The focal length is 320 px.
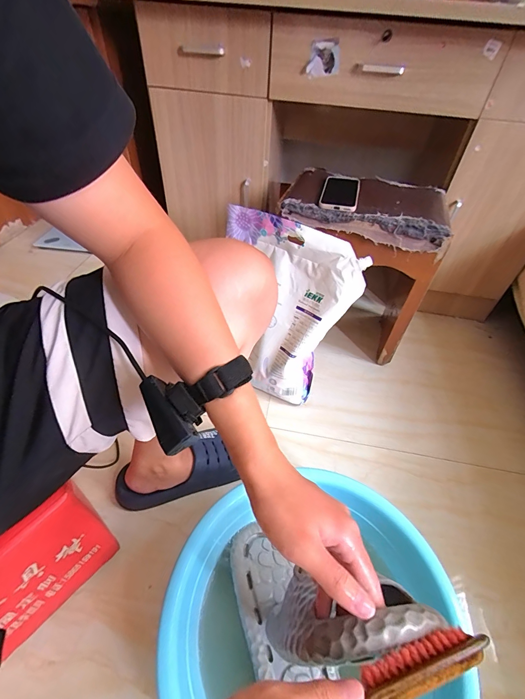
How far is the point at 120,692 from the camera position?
475 millimetres

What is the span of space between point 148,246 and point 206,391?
0.448 ft

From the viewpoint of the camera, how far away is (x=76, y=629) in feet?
1.71

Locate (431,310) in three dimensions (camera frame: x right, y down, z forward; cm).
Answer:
(62.0, -14.2, 118.5)

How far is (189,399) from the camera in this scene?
0.933 feet

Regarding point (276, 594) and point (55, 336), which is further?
point (276, 594)

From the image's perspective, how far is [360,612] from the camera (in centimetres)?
22.5

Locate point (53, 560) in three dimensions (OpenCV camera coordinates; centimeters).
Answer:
(-29.1, 29.4, 45.0)

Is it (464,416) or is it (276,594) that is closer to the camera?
(276,594)

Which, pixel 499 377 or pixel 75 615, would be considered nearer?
pixel 75 615

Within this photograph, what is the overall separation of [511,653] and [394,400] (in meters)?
0.51

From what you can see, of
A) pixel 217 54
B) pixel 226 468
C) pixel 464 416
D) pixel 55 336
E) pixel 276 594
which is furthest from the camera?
pixel 464 416

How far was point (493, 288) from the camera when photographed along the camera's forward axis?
1.02 meters

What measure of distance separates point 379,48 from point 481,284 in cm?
70.5

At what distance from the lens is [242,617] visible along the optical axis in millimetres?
465

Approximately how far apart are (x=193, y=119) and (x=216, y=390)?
849 millimetres

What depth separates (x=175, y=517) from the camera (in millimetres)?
635

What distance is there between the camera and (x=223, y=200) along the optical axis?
3.116 ft

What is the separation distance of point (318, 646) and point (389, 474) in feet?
1.79

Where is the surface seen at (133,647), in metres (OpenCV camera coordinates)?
(-0.203, 0.471, 0.509)

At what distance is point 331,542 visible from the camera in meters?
0.25

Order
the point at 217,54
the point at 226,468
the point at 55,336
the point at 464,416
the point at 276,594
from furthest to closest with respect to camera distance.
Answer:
the point at 464,416, the point at 217,54, the point at 226,468, the point at 276,594, the point at 55,336

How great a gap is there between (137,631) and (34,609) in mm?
161
